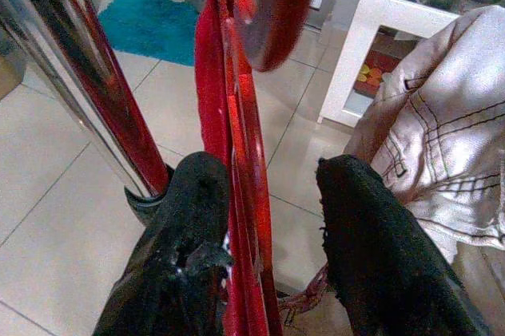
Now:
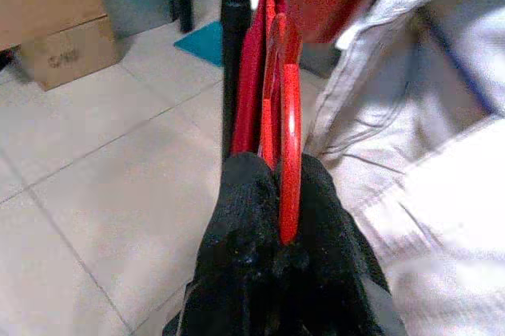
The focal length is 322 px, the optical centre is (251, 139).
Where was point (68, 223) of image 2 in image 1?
[26, 315]
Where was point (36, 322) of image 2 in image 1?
out of view
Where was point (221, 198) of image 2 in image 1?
on the gripper
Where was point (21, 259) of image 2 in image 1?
out of view
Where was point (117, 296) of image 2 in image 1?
out of view
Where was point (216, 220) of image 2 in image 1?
on the gripper
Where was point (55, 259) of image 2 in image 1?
out of view
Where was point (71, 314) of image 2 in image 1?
out of view
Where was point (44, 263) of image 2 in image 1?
out of view
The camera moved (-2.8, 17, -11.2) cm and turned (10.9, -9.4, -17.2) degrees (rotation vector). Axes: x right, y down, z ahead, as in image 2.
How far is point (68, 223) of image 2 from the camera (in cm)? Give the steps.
Match in image 1: (26, 315)
Lens distortion: small
With the camera's turn undone = (26, 315) rotated by (-10.9, 9.4, 17.2) degrees = (30, 307)
Parallax in y = 307 - 223 = 84 px
Pixels from centre = 307 - 139 = 168 px
Depth = (focal length * move down - pixels from centre * move ahead) / parallax = (322 * 17 - 168 * (-11.2)) / 84 = (5474 - (-1881.6)) / 84 = 7355.6 / 84 = 87.6 cm
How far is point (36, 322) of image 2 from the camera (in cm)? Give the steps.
Match in image 1: out of view, so can't triangulate
Estimated depth ~ 72.3 cm
